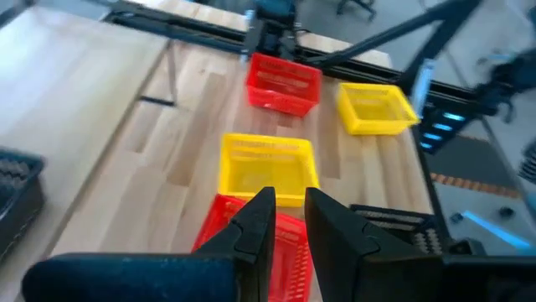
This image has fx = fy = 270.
what's the forward distance to the black basket at column 21, row 167 from the fingertips along the gripper's axis
I need it in cm. Answer in JSON.
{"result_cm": 9.9}
How far sideways must you move the gripper to be aligned with the black basket at column 21, row 167, in cm? Answer in JSON. Positive means left.
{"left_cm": 20.8}
